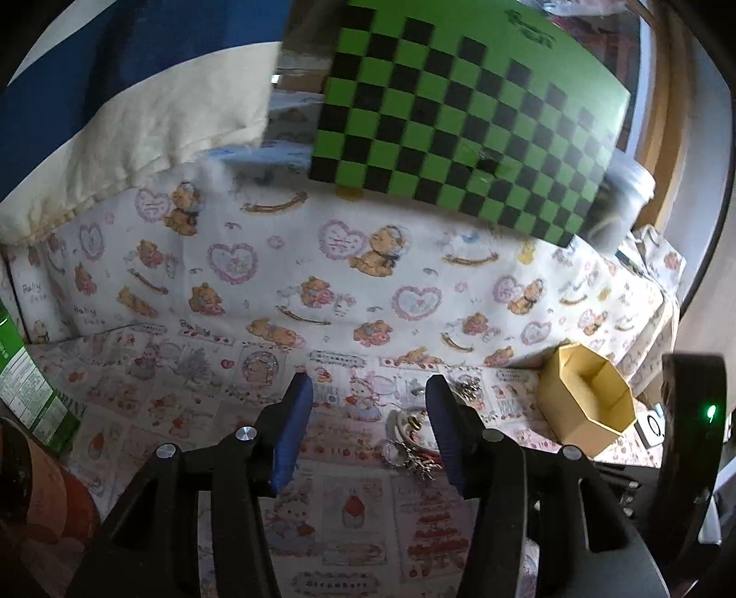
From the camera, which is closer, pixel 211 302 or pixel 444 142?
pixel 444 142

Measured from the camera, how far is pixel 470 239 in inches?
6.79

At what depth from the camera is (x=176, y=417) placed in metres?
0.14

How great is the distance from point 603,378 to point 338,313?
31.9cm

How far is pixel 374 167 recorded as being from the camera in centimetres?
12.3

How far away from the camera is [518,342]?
0.24 m

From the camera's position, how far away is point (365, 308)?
203mm

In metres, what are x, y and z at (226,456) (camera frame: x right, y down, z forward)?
(-0.040, 0.042, 0.065)

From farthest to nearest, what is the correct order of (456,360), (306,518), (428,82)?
(456,360) → (306,518) → (428,82)

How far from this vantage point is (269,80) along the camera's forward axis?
0.300 ft

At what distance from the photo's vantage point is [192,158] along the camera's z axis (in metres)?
0.09

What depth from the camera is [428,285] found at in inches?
7.67

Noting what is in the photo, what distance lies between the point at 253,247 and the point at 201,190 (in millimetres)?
51

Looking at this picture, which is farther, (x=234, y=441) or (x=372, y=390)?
(x=372, y=390)

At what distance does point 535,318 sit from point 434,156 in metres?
0.18

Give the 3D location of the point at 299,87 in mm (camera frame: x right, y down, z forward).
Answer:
(-66, -220, 215)

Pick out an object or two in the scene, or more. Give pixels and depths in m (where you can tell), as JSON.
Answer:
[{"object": "green-and-black checkered board", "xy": [465, 120], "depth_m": 0.107}, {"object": "cream-and-blue cushion", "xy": [138, 120]}]

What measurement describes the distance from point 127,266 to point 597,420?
471 mm
